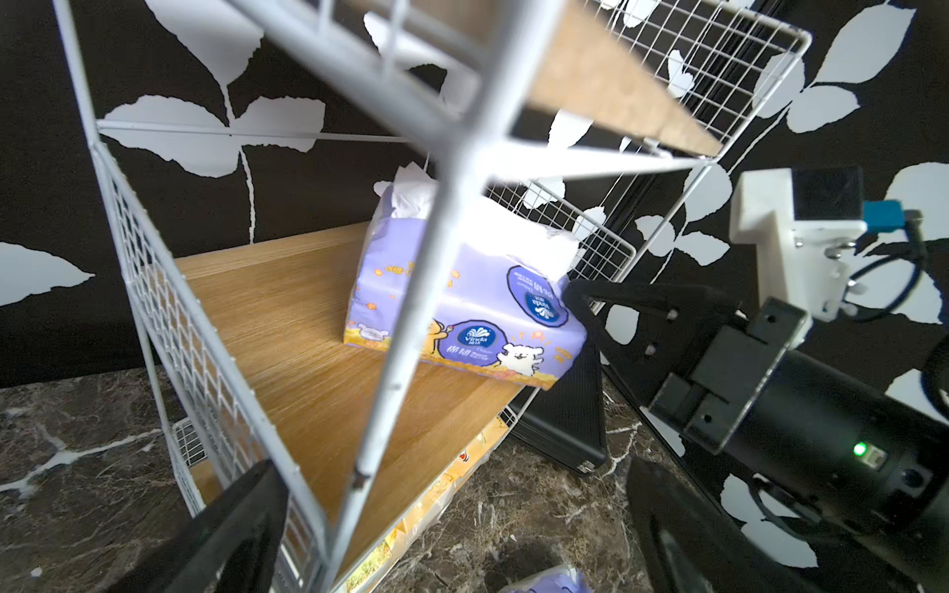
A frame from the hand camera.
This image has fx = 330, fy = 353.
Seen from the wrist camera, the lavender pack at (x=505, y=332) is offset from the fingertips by 1 inch right.
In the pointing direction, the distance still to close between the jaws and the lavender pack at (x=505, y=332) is 4 inches.
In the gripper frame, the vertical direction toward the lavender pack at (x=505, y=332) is down.
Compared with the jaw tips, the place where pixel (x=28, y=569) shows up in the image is lower.
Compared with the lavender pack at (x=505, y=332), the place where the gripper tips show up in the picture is lower.
